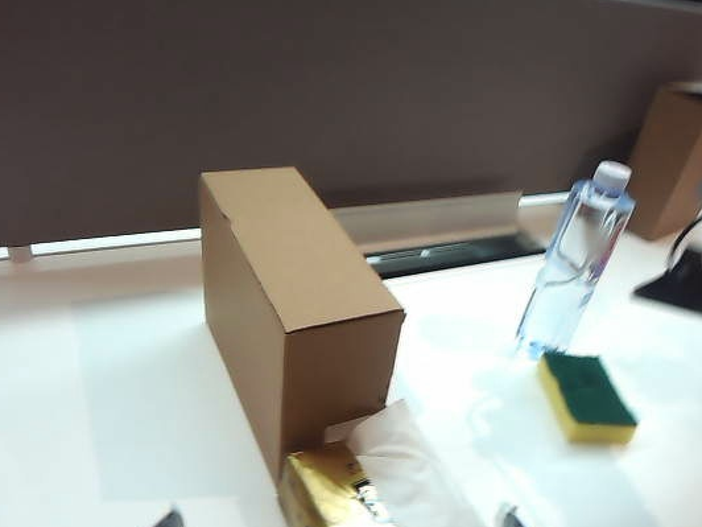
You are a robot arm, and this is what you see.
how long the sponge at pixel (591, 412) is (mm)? It's 108 millimeters long.
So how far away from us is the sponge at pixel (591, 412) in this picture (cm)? Roughly 59.2 centimeters.
